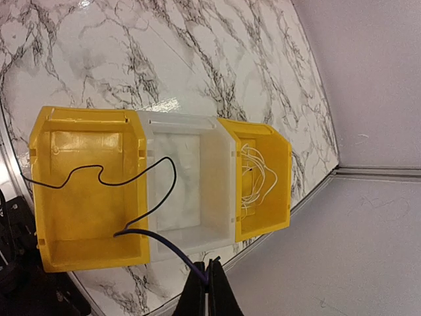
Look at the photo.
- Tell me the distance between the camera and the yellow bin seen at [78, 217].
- 254 mm
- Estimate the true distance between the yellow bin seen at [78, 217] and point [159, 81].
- 223 mm
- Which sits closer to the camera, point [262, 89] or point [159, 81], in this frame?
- Point [159, 81]
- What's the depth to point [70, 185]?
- 250 mm
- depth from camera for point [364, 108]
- 529 mm
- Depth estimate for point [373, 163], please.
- 557 mm
